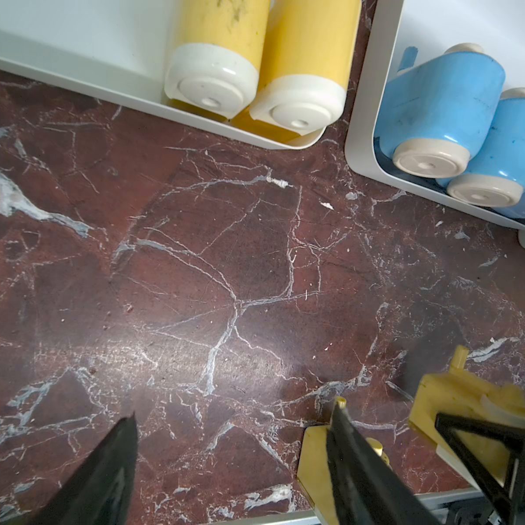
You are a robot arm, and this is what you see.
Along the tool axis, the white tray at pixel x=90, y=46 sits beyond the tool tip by 170 millimeters.
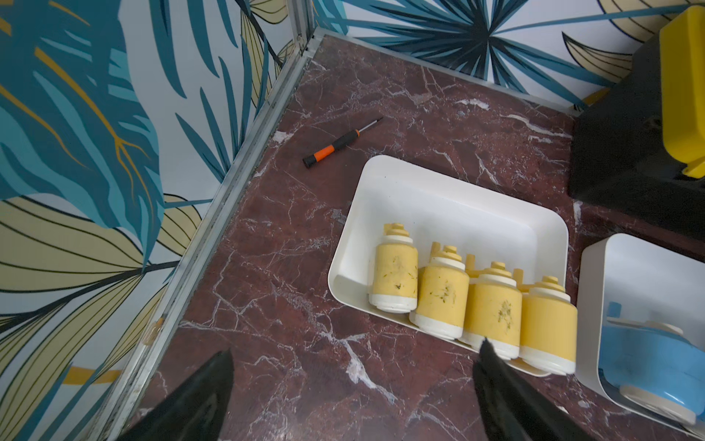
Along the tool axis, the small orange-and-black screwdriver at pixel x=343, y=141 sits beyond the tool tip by 320 millimeters.
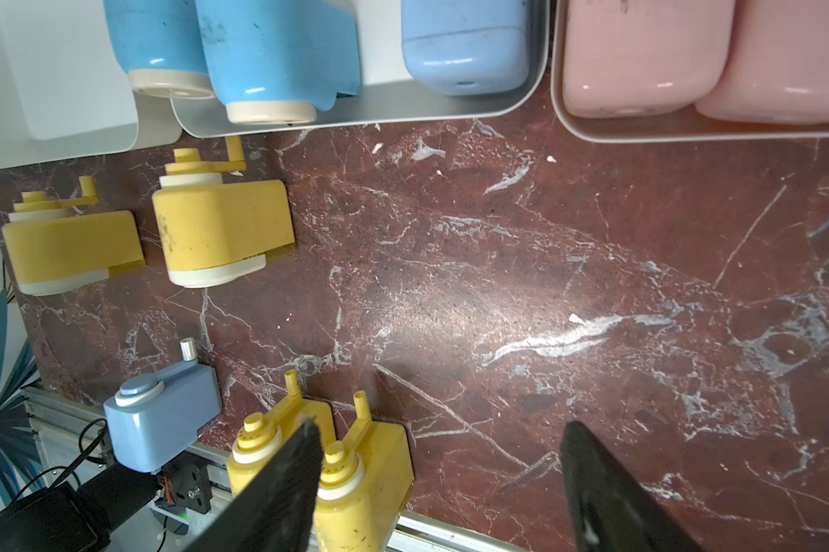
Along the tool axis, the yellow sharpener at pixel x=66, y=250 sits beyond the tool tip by 212 millimeters.
